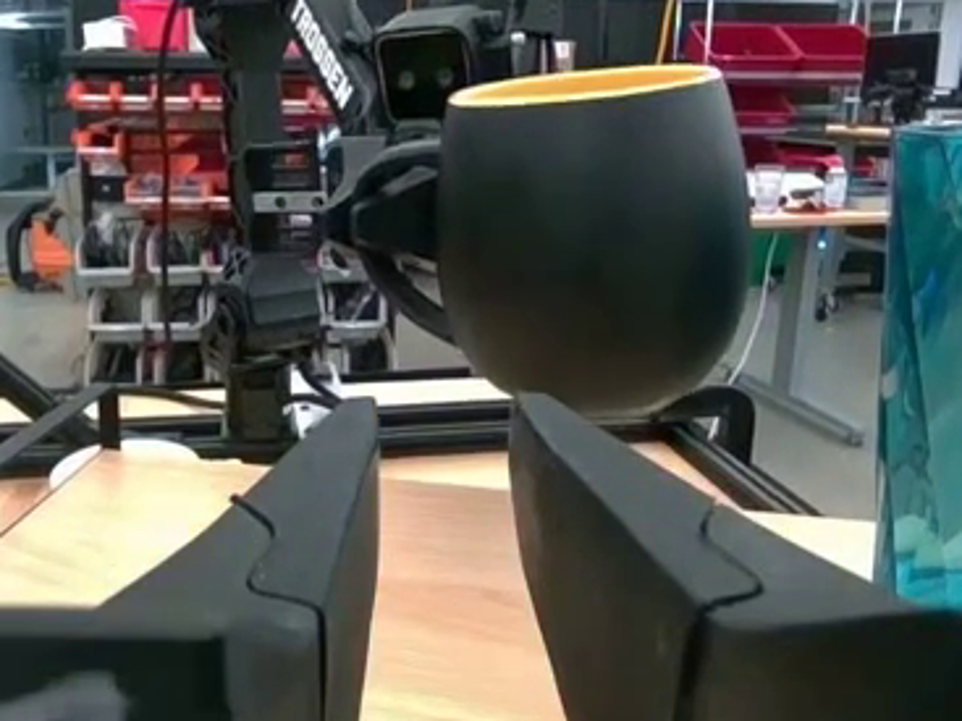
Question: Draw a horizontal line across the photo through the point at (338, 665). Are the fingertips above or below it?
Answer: above

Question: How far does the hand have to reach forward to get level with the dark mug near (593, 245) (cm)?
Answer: 13.8

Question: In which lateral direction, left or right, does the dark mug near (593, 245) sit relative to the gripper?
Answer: right

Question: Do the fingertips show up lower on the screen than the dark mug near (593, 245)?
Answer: yes

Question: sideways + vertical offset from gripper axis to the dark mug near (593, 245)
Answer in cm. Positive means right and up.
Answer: [5.7, -2.1]

